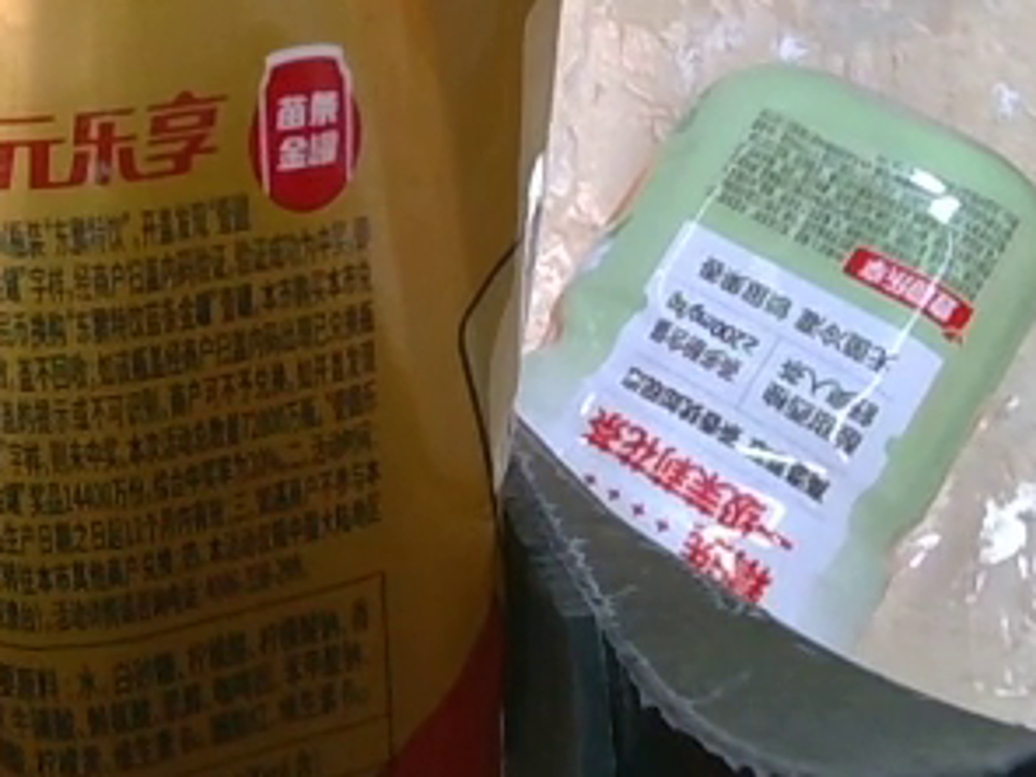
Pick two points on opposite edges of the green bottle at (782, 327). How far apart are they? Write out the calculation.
True size ≈ 7.5 cm
Edge pixels: (611, 232), (971, 433)
Apparent size = √((971 − 611)² + (433 − 232)²) = 412 px
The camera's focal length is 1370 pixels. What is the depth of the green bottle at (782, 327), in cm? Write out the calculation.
Depth = focal length × true size / apparent size = 1370 × 7.5 / 412 = 24.9 cm
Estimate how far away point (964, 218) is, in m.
0.251
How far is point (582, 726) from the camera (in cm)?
7.1
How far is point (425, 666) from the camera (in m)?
0.082
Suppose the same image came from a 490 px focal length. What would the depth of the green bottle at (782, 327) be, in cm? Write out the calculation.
Depth = focal length × true size / apparent size = 490 × 7.5 / 412 = 8.9 cm
